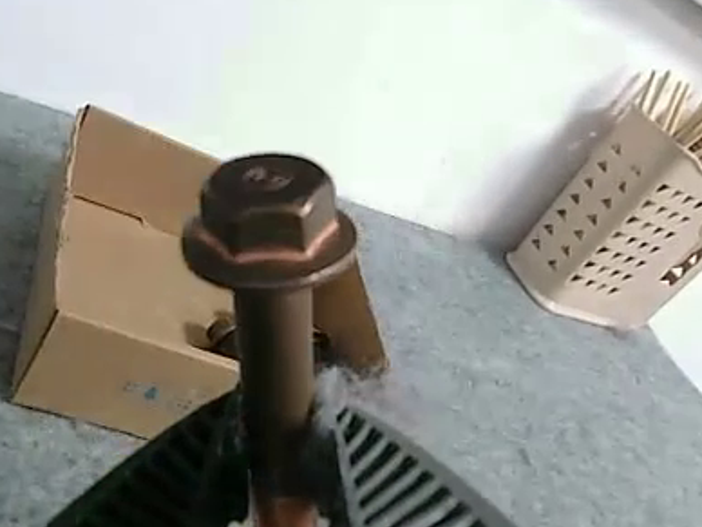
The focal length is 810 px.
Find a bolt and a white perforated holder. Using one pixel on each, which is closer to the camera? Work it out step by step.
Bolt: pixel (274, 352), depth ~ 10.3 cm
White perforated holder: pixel (643, 214), depth ~ 59.4 cm
Depths: 10.3 < 59.4
Closer: bolt
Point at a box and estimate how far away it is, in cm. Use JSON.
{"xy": [93, 377], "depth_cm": 29.9}
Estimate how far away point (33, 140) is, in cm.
43.6
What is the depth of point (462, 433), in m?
0.447
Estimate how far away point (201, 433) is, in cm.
12.2
